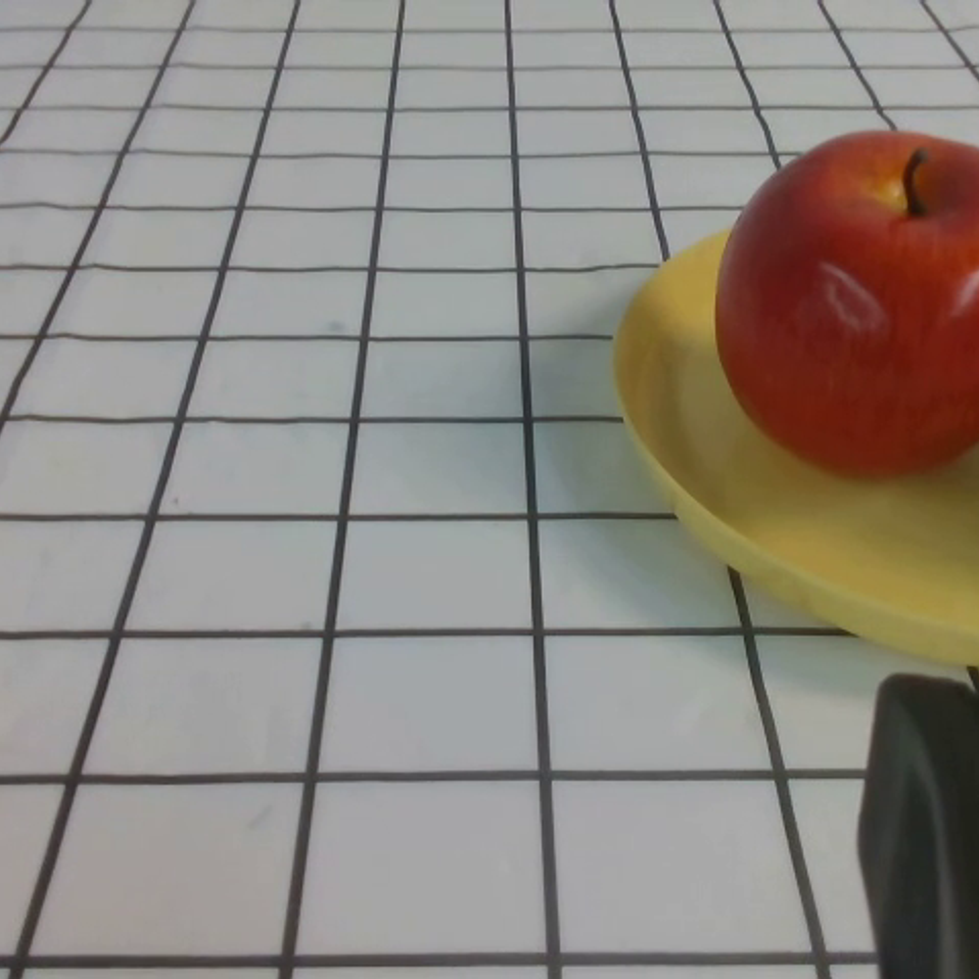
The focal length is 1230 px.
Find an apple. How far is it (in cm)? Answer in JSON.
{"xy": [890, 297], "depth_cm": 26.6}
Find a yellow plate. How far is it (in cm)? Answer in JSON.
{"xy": [830, 540], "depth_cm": 30.0}
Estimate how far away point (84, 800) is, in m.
0.25
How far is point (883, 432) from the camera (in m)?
0.28
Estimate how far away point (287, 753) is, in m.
0.26
